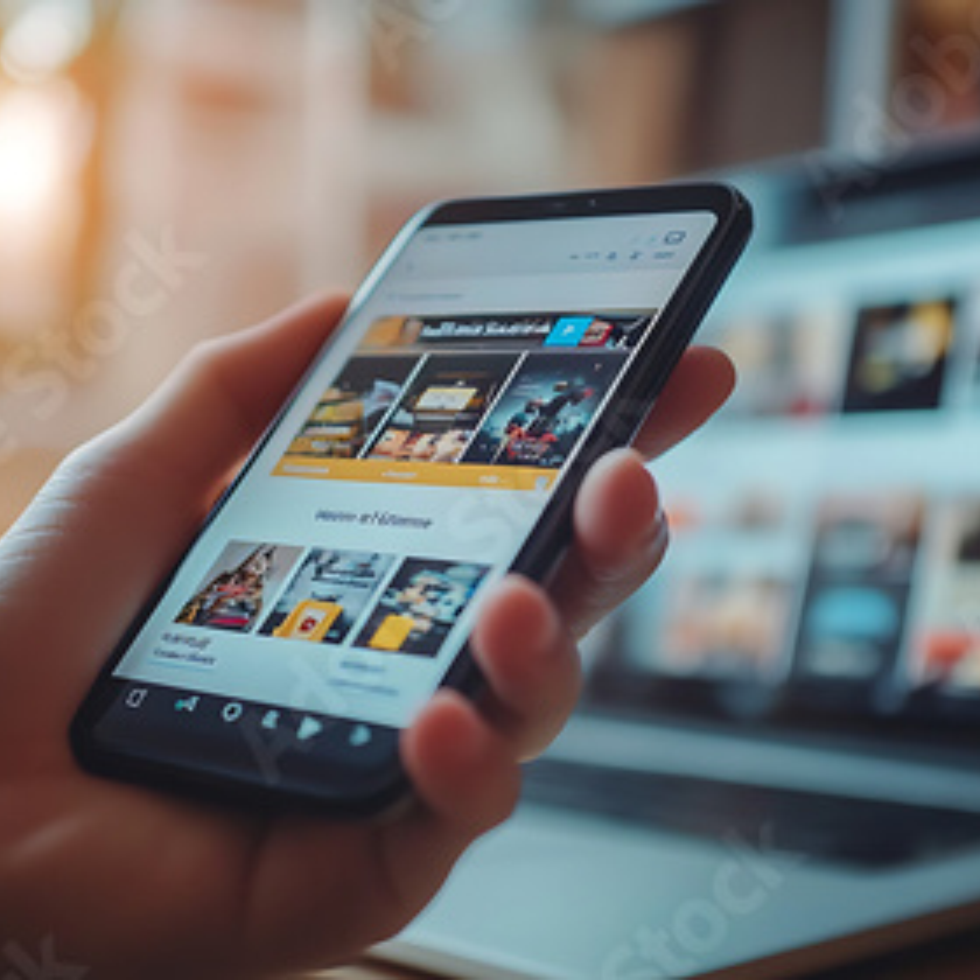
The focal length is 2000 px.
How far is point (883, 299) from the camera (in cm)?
60.4
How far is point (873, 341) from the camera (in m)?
0.603
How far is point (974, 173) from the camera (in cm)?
58.8
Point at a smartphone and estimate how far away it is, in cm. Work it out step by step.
Position in the image: (407, 491)
Opposite edges: (155, 785), (694, 183)
Apparent size = √((694 - 155)² + (785 - 183)²) = 808 px
Real size ≈ 15.6 cm
Depth = focal length × real size / apparent size = 2000 × 15.6 / 808 = 38.6 cm
